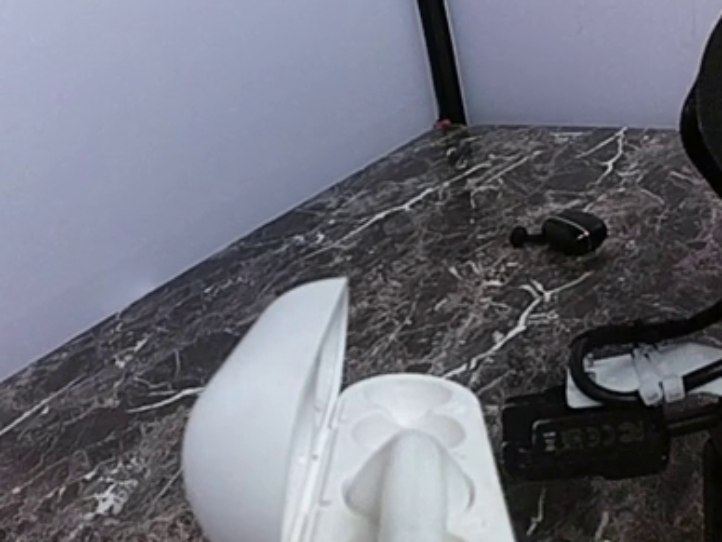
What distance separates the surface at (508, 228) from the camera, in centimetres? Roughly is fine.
Close to 58 cm.
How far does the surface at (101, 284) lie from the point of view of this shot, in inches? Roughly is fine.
Somewhere near 25 in.
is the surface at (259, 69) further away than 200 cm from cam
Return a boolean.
False
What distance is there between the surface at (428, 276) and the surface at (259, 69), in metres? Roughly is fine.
Somewhere around 0.36 m.
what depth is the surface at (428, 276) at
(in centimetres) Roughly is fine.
Maybe 53 cm.
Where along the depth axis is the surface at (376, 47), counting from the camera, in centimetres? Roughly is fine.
Close to 87 cm.
